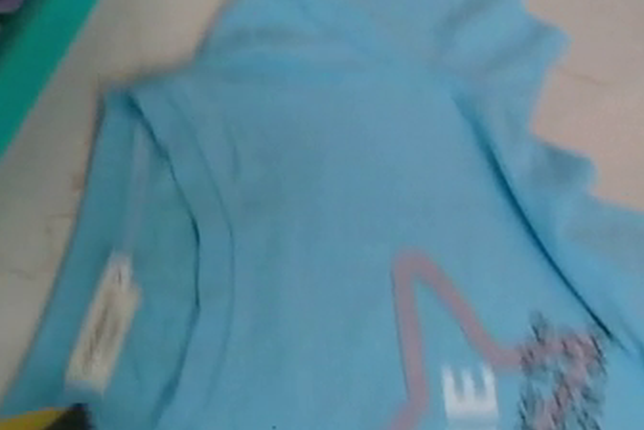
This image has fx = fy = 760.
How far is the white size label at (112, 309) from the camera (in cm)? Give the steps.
Physical size ≈ 5.0 cm
Opposite edges: (84, 385), (129, 264)
Size in the image = √((129 − 84)² + (385 − 264)²) = 129 px
Depth = focal length × physical size / size in the image = 760 × 5.0 / 129 = 29.5 cm
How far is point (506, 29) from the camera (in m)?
0.472
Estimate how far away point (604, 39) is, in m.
0.521
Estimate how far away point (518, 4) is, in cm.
48.5
